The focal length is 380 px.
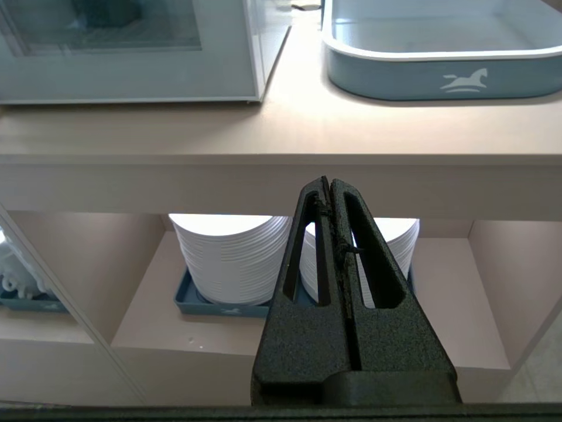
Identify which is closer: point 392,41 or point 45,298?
point 392,41

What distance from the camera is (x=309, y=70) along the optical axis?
57.7 centimetres

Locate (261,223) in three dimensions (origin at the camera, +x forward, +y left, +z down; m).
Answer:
(0.702, 0.035, 0.023)

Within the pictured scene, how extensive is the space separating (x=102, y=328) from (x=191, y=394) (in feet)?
0.973

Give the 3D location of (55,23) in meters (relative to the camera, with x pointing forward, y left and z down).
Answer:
(0.462, 0.266, -0.222)

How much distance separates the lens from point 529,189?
0.419 meters

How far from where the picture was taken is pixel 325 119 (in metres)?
0.467

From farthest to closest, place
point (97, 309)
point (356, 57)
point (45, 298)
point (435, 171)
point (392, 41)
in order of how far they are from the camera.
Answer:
1. point (45, 298)
2. point (97, 309)
3. point (392, 41)
4. point (356, 57)
5. point (435, 171)

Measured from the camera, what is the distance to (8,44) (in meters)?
0.487

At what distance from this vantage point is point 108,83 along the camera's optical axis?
502 mm

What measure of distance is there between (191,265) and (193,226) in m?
0.122

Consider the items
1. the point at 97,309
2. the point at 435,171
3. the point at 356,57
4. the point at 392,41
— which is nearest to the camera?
the point at 435,171

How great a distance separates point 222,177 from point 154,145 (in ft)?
0.286

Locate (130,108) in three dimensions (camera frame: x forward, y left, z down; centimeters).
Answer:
(53.0, 20.4, -14.0)

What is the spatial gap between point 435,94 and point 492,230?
453mm

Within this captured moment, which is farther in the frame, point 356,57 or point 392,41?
point 392,41

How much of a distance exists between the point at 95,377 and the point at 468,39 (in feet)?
3.542

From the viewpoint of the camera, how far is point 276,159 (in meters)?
0.424

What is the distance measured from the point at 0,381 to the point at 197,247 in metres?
0.760

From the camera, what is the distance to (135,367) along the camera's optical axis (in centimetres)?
87.7

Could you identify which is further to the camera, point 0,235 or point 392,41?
point 0,235

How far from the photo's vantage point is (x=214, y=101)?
0.524 metres

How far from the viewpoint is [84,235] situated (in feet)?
2.425
